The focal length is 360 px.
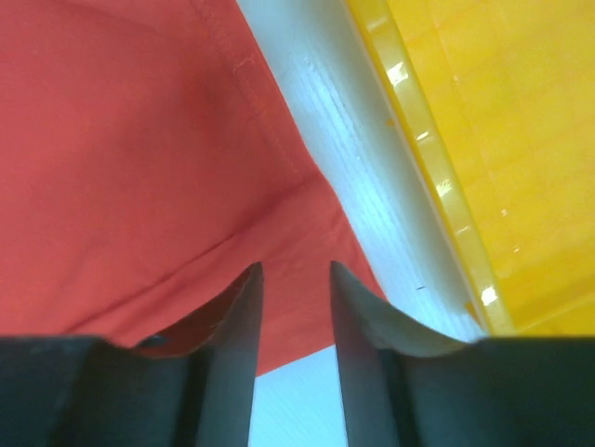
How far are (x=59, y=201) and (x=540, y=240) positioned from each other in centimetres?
28.0

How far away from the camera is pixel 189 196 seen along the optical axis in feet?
0.655

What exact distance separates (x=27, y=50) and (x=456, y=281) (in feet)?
0.866

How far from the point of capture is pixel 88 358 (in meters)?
0.034

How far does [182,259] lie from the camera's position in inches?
8.42

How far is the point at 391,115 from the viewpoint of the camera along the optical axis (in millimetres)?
188

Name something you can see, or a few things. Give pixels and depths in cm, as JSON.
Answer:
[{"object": "orange tee", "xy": [112, 140], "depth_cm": 18.7}, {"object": "yellow tray", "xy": [502, 112], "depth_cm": 18.9}]

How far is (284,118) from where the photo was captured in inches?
7.35

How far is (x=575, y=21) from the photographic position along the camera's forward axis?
17.5 centimetres

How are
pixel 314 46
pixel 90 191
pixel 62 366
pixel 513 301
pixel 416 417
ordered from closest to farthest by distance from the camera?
pixel 62 366, pixel 416 417, pixel 314 46, pixel 90 191, pixel 513 301

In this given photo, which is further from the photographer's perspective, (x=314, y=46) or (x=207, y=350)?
(x=314, y=46)

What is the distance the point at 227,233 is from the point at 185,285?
4.4 centimetres

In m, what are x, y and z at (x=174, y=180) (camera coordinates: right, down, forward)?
(-0.067, -0.026, 0.196)

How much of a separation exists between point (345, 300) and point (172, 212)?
134 millimetres

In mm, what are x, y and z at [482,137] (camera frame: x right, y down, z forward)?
(98, -49, 193)

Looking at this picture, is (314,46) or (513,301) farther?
(513,301)

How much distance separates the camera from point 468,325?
0.242m

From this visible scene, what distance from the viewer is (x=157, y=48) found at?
0.171m
